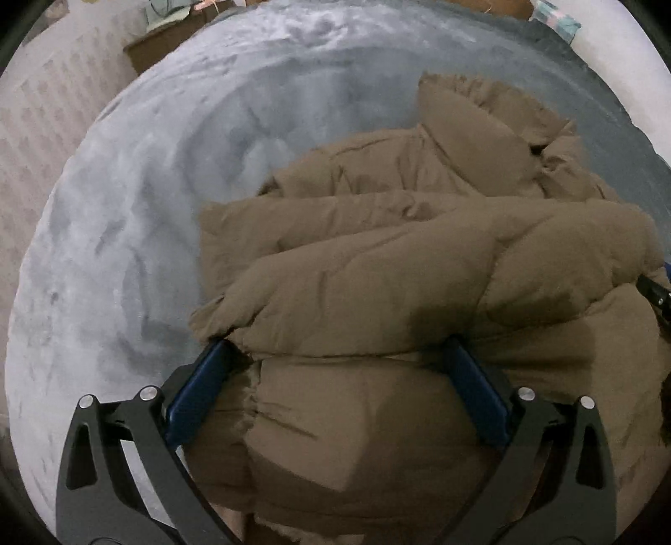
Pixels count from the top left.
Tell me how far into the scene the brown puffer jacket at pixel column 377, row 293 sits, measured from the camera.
About 9.4 centimeters from the camera.
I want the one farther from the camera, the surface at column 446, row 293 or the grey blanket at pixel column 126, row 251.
Looks like the grey blanket at pixel column 126, row 251.
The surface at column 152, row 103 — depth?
Estimated at 27.9 centimeters.
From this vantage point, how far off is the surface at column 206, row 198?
Estimated at 18.4 centimeters.
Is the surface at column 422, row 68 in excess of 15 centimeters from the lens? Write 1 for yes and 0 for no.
1
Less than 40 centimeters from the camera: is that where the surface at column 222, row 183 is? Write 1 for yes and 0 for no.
1
